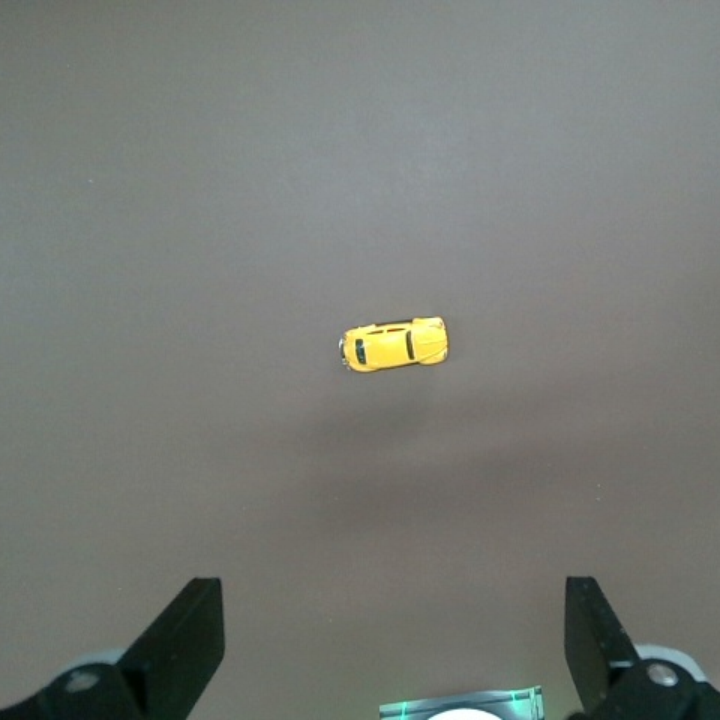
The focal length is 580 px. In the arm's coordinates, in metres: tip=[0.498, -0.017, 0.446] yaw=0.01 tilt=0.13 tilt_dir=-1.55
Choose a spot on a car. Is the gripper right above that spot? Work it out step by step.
Car: pixel (416, 341)
Where the gripper would land: (421, 337)
Gap right in the image ≈ -0.005 m
Gap up in the image ≈ -0.003 m
Image right, in the arm's axes = (cos(yaw), sin(yaw)) = (cos(0.01), sin(0.01)) = (1.000, 0.010)
Image up, in the arm's axes = (-sin(yaw), cos(yaw)) = (-0.010, 1.000)
Move = gap right × image right + gap up × image up = -0.005 × (1.000, 0.010) + (-0.003) × (-0.010, 1.000) = (-0.005, -0.003) m
Target = tip + move = (0.498, -0.017) + (-0.005, -0.003) = (0.493, -0.020) m
Distance to move = √((-0.005)² + (-0.003)²) = 0.006 m
Lined up (within 0.02 m)? 0.006 < 0.02, so yes
